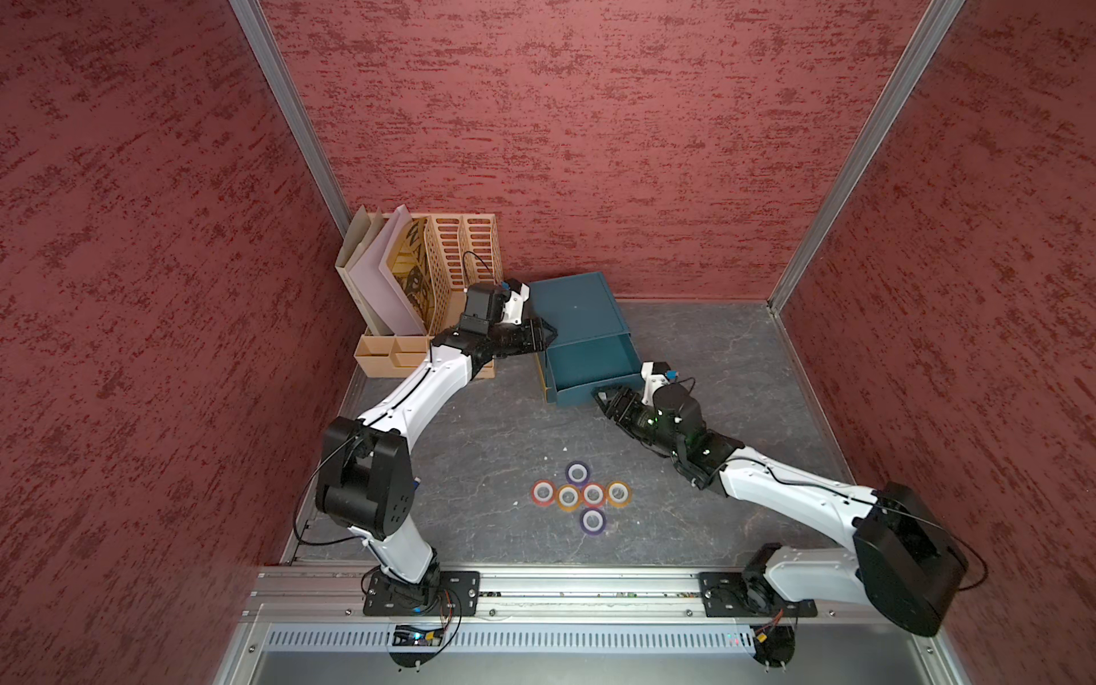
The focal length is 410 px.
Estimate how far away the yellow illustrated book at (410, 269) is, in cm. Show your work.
Edge pixels: (405, 223), (415, 315)
True span ~ 22.5 cm
Apparent span = sqrt((415 - 405)**2 + (315 - 223)**2) = 93 px
Depth = focal length * true span / apparent span = 410 * 22.5 / 93 = 99.2 cm
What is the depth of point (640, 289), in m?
1.25
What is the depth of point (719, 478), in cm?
59.5
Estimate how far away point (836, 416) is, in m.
1.02
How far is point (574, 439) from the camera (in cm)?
95.7
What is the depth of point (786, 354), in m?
1.14
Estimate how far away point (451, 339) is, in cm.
64.0
